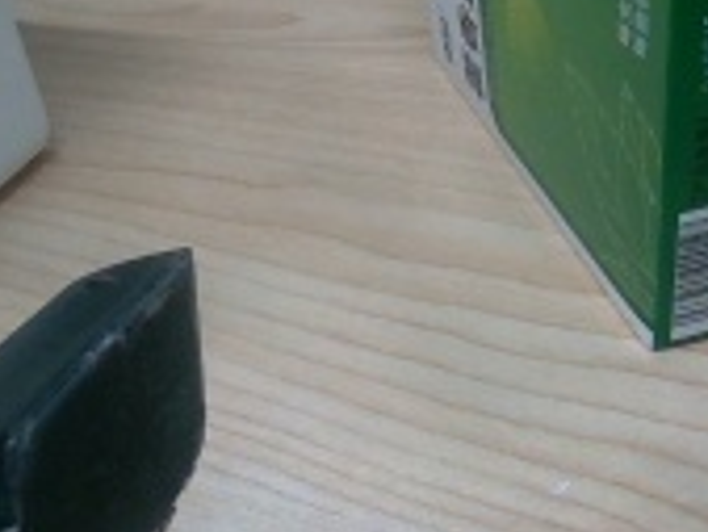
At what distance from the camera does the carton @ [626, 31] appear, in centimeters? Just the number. 14.2
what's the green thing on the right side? It's a printed box, seen from one corner.
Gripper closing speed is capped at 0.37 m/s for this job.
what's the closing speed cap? 0.37 m/s
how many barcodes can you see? just one
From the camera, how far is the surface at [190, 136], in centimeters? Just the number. 25.7
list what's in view A green printed box, part of a white object, a dark gripper finger and a light wood-grain surface.
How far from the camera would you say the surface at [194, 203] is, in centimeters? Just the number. 23.1
